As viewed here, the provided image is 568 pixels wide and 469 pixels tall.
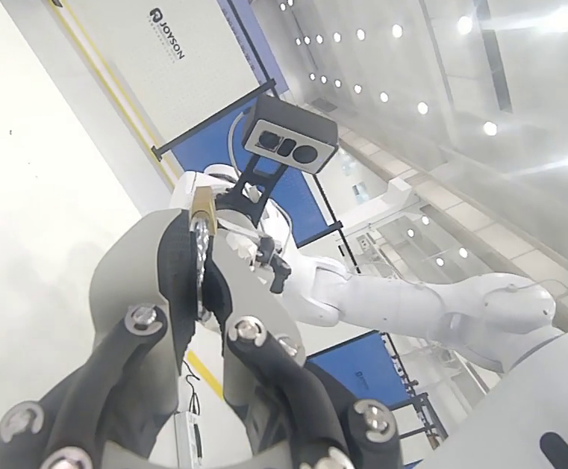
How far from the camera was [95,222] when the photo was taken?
1.714ft

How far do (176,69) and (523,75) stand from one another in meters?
4.527

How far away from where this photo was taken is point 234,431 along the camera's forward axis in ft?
6.768

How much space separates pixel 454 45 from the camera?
5.760 m

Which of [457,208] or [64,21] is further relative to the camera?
[457,208]

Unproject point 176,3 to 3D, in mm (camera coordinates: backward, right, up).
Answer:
(-2571, -788, 1740)

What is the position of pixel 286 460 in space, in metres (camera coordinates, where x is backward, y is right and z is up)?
(-0.068, 0.001, -0.043)

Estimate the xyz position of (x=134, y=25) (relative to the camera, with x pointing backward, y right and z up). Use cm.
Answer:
(-259.1, -113.3, 162.5)

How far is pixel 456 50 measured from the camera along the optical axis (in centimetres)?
579.8

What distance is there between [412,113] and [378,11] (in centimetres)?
189.8

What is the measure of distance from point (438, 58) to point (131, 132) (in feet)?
17.190

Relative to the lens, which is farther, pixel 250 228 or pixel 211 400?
pixel 211 400

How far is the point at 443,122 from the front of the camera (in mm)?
6722

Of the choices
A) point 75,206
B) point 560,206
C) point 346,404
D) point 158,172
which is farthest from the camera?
point 560,206

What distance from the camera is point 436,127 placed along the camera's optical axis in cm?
693.3

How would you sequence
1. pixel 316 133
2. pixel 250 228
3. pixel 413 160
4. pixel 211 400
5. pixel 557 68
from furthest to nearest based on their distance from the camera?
pixel 413 160 > pixel 557 68 > pixel 211 400 > pixel 250 228 > pixel 316 133

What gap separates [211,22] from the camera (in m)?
2.678

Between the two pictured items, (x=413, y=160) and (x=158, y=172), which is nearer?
(x=158, y=172)

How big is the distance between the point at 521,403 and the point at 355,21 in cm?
823.2

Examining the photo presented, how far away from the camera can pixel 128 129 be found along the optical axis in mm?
2906

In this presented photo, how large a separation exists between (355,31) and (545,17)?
3.749 metres

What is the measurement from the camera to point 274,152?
0.274 m

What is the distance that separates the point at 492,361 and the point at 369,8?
775.4cm
